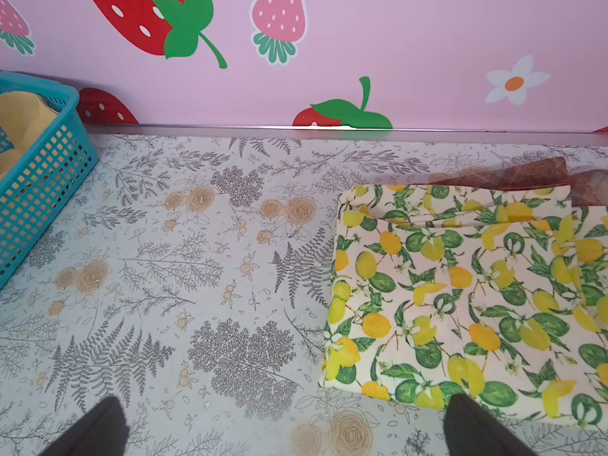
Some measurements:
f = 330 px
Operator: Which is at less depth: point <315, 14> or point <195, 94>?
Robot: Point <315, 14>, I think.
Operator: Can you tell me whether point <207, 321> or point <489, 286> is closer to the camera?
Robot: I'd say point <489, 286>.
Operator: Which would the camera see as farther away: point <271, 79> or point <598, 30>?
Robot: Point <271, 79>.
Operator: How far from the camera would you say point <301, 213> is?
Robot: Estimated at 429 millimetres.
